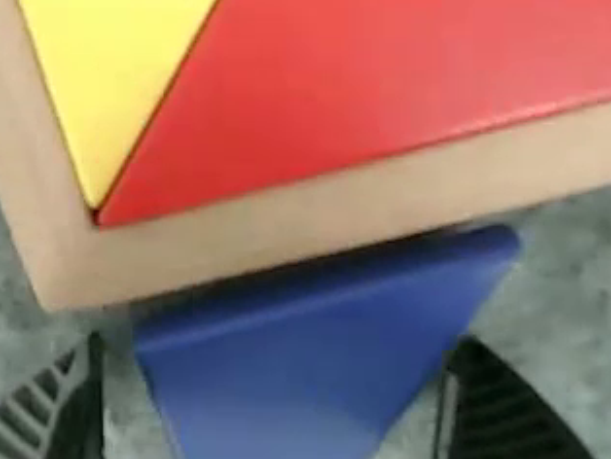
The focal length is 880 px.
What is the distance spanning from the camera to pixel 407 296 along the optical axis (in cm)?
10.5

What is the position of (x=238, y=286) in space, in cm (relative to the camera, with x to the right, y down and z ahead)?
(-0.8, 0.7, 10.8)

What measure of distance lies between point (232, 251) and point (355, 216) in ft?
0.048

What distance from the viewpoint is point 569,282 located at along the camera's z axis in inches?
4.70

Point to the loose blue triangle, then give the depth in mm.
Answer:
(300, 380), 109 mm

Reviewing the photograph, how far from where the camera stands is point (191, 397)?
108mm

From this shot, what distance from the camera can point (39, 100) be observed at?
3.66 inches

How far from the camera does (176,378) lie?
106 millimetres

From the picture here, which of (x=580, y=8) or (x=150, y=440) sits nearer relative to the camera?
(x=580, y=8)

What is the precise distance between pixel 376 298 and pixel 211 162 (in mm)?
25

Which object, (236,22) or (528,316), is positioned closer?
(236,22)

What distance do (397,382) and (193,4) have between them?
52 mm

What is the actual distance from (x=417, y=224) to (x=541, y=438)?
2.6 cm

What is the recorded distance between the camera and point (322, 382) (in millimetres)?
110

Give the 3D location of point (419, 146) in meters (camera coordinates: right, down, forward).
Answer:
(0.012, -0.009, 0.100)

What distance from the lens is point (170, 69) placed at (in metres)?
0.093

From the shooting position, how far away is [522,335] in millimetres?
123
